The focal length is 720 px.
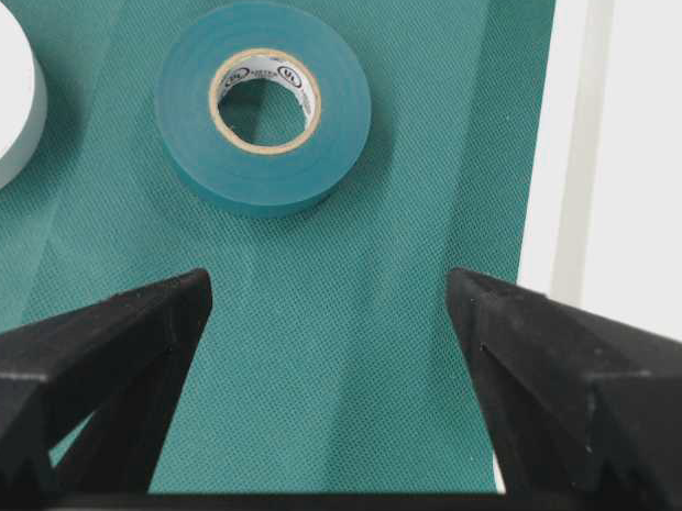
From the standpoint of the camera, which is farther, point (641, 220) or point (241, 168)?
point (641, 220)

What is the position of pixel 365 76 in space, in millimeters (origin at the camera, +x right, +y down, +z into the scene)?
(9, -65, 259)

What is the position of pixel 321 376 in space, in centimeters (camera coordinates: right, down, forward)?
(-0.6, 4.0, 23.6)

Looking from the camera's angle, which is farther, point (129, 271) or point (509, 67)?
point (509, 67)

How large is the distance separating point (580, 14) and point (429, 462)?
154mm

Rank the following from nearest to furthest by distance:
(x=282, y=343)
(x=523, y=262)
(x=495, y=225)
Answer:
1. (x=523, y=262)
2. (x=282, y=343)
3. (x=495, y=225)

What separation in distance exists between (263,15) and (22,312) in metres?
0.123

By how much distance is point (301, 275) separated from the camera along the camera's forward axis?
241 mm

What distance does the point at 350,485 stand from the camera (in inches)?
9.09

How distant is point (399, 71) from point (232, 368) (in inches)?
4.81

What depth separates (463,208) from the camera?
0.256 meters

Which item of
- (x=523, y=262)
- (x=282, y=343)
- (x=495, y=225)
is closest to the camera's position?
(x=523, y=262)

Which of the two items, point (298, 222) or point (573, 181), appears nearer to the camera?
point (298, 222)

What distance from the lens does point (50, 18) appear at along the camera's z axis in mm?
241

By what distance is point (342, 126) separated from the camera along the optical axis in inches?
9.26

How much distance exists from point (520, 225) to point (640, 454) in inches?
7.40

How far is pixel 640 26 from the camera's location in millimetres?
284

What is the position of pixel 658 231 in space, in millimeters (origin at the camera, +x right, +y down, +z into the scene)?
(117, -9, 266)

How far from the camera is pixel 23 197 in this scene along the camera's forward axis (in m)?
0.228

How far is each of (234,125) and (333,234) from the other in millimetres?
51

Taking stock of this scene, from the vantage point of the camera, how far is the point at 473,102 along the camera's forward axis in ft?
0.870

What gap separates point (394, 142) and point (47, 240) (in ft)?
0.399

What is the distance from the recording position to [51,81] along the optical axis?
237mm
